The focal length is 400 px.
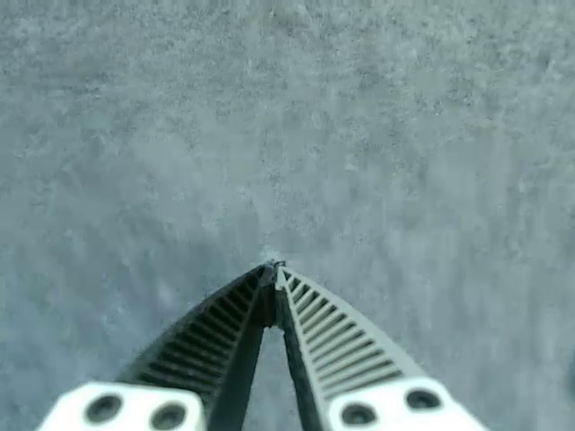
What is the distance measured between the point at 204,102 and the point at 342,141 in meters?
0.064

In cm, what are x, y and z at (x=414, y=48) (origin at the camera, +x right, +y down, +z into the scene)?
(5.6, -7.5, 18.1)

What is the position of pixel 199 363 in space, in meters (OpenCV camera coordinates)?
(-0.019, 0.032, 0.088)

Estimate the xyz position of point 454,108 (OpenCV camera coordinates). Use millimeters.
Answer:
(70, -46, 172)

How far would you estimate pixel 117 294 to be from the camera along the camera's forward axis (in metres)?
0.158

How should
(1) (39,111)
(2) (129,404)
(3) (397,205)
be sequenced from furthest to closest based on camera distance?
(1) (39,111) → (3) (397,205) → (2) (129,404)

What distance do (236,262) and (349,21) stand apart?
0.122 metres

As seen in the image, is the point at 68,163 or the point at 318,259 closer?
the point at 318,259

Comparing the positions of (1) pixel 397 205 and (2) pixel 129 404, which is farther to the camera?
(1) pixel 397 205

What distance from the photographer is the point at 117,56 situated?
0.193m

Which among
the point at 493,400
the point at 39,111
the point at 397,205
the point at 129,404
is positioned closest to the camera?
the point at 129,404

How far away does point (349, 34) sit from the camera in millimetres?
186

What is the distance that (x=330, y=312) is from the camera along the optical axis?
0.104 meters

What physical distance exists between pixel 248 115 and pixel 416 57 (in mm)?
79

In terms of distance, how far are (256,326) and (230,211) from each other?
0.064 metres

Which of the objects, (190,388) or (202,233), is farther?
(202,233)

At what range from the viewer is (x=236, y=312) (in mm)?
107

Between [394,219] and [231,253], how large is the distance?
65mm

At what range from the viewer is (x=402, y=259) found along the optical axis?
154mm

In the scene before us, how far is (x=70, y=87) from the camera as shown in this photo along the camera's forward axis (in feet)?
0.624

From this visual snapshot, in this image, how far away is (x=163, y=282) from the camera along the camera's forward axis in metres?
0.158

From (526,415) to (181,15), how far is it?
0.717ft

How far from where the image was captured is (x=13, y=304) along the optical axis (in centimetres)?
16.0
